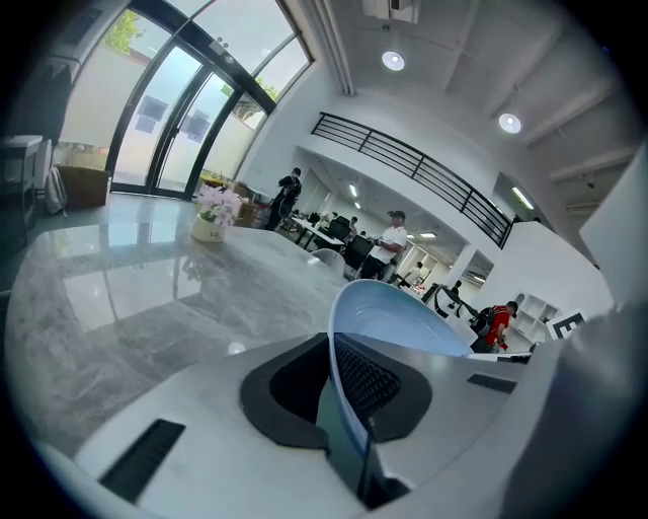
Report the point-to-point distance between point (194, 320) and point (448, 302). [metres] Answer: 3.45
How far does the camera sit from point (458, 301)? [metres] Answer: 2.44
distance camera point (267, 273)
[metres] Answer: 0.52
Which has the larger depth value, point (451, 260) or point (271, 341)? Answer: point (451, 260)
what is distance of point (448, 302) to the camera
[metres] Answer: 2.43
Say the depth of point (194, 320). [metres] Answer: 0.22
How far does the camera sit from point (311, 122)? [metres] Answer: 3.42
